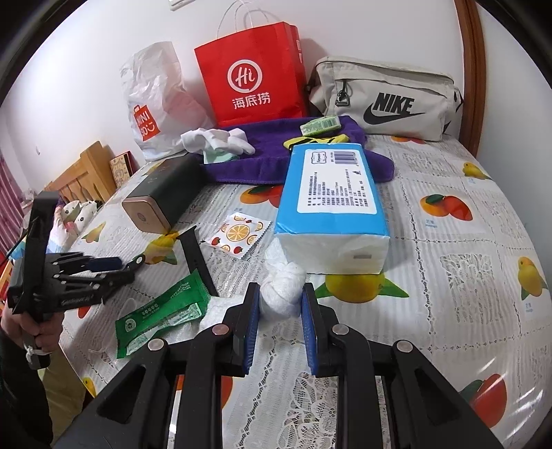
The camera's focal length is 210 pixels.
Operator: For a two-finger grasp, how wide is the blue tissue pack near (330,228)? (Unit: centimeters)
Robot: Around 8.5 centimeters, I'd say.
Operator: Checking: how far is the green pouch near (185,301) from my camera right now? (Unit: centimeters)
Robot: The camera is 17.9 centimeters from the green pouch near (185,301).
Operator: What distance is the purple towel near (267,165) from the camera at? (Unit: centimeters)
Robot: 28.8 centimeters, roughly.
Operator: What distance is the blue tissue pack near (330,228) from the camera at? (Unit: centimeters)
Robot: Around 15.1 centimeters.
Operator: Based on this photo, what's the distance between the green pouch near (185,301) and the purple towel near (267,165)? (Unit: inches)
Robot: Approximately 8.1 inches.
